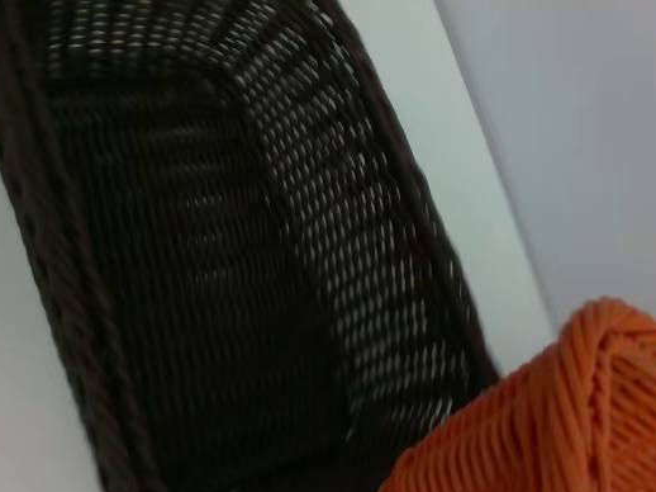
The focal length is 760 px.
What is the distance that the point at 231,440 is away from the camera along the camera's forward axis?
0.389 metres

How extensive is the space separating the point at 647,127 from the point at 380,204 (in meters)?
0.252

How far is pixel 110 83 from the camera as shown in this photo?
43.9 cm

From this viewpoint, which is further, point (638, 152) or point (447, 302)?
point (638, 152)

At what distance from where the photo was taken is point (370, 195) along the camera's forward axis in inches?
16.81

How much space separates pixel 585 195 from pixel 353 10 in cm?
23.4

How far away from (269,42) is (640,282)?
33.4cm

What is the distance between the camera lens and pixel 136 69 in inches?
17.74

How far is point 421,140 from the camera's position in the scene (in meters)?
0.575

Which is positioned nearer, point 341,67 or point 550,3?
point 341,67

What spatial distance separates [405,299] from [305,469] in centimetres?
10.4

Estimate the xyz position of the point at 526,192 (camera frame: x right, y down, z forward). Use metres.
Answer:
(0.167, -0.045, 0.643)

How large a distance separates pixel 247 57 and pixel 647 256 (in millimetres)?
331

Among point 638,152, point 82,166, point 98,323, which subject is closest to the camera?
point 98,323

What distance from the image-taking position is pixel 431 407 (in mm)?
407

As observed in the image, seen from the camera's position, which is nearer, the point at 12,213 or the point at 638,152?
the point at 12,213

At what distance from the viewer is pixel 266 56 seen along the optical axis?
463 mm

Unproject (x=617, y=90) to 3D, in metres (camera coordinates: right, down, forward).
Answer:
(0.215, -0.116, 0.571)

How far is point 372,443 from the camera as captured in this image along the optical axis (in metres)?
0.421

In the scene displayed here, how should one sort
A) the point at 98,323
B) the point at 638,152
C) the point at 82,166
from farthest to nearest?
the point at 638,152 → the point at 82,166 → the point at 98,323

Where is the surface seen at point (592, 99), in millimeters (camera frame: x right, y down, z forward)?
(202, -112, 587)

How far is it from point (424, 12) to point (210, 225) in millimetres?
323

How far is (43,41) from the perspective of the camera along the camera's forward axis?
15.84 inches
